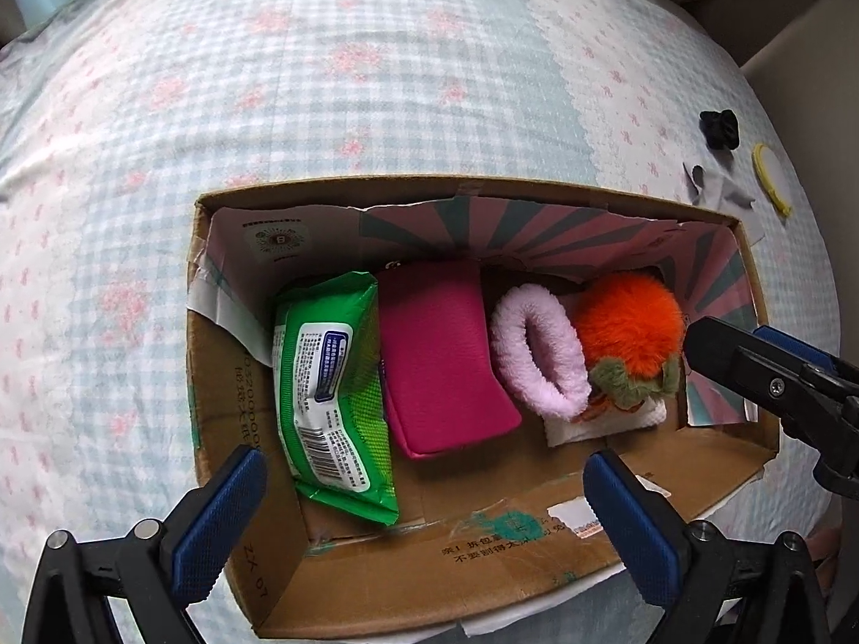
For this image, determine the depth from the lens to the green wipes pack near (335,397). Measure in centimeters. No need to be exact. ~17 centimeters
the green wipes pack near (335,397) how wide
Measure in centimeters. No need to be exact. ~5 centimeters
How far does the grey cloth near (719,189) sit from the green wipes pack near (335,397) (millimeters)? ~470 millimeters
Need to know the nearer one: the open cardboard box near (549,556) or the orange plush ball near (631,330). The open cardboard box
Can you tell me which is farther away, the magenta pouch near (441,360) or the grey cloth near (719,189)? The grey cloth
